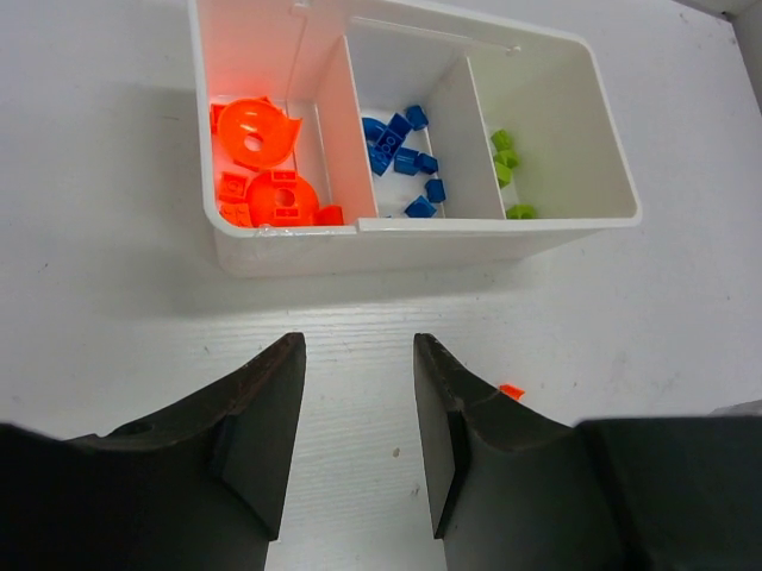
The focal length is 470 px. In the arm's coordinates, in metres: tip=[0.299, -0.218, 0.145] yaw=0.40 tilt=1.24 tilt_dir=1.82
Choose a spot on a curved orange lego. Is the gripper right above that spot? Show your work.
Curved orange lego: at (250, 124)
Spot straight below the gripper: (281, 391)
Offset right in the picture ≈ -0.034 m
Offset up in the picture ≈ 0.159 m
Picture right, in the arm's axes = (cos(yaw), sin(yaw)) = (cos(0.40), sin(0.40)) = (0.921, 0.389)
Picture up, in the arm's axes = (-sin(yaw), cos(yaw)) = (-0.389, 0.921)
Move = offset right · picture right + offset up · picture up = -0.034 · (0.921, 0.389) + 0.159 · (-0.389, 0.921) = (-0.093, 0.133) m
Goal = tip + move = (0.299, -0.218) + (-0.093, 0.133) = (0.206, -0.085) m
Distance to move = √((-0.093)² + 0.133²) = 0.162 m
Lined up (within 0.02 m)? 0.162 ≥ 0.02, so no
